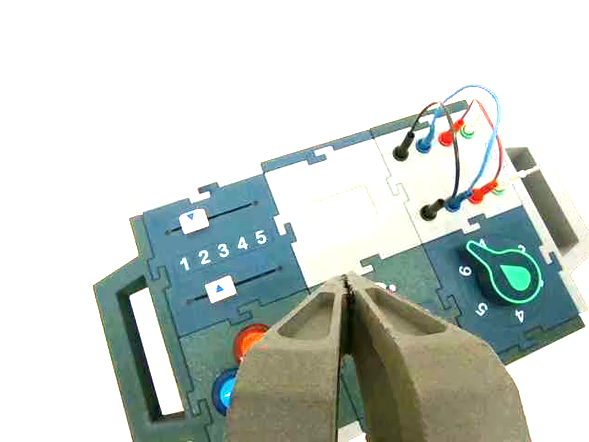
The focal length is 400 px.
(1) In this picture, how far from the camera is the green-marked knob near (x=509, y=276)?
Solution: ~0.291m
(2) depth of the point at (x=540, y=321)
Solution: ~0.303m
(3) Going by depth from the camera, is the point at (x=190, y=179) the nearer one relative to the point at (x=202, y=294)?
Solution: no
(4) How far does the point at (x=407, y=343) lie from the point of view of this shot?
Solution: ~0.082m
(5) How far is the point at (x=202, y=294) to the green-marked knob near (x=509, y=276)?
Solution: ~0.230m
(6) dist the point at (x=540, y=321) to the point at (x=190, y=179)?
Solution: ~0.331m
